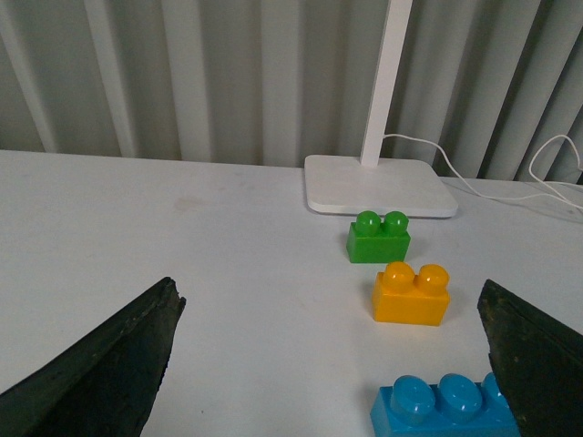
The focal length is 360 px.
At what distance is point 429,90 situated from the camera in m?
0.591

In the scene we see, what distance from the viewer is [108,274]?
39.3 centimetres

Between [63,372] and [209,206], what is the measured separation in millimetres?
465

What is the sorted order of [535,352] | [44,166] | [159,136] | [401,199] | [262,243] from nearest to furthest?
[535,352], [262,243], [401,199], [44,166], [159,136]

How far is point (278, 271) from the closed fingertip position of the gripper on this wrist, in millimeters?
308

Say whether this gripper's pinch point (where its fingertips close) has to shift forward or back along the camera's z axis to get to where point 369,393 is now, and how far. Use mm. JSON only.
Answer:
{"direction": "forward", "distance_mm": 185}

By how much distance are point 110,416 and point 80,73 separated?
0.702m

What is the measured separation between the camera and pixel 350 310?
361 mm

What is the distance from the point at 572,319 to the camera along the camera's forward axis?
1.198 feet

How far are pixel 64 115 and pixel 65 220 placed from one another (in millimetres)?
291

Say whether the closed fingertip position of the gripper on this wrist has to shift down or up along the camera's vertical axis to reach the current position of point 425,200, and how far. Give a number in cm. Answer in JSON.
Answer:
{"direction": "up", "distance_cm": 5.1}

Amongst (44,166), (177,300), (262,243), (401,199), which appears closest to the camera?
(177,300)

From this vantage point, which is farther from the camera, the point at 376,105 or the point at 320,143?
the point at 320,143

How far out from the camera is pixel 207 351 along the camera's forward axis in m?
0.314

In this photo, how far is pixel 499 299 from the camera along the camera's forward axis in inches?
3.57

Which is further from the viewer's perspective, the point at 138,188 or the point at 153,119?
the point at 153,119

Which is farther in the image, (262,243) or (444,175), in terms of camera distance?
(444,175)

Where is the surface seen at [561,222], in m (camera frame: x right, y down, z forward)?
(0.397, -0.002, 0.529)

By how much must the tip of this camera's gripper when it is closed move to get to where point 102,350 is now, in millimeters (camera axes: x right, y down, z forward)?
(-47, 6, -33)

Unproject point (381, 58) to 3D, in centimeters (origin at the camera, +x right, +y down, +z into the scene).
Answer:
(12.6, -23.1, 50.6)

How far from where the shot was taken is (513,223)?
520 millimetres

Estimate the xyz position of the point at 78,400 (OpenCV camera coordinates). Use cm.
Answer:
(-3.6, 3.0, 6.1)

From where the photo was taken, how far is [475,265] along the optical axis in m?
0.432

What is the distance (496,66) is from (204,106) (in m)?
0.473

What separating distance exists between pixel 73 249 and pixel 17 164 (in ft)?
1.013

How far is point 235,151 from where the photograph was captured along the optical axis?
2.261 ft

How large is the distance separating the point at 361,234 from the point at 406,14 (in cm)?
30.5
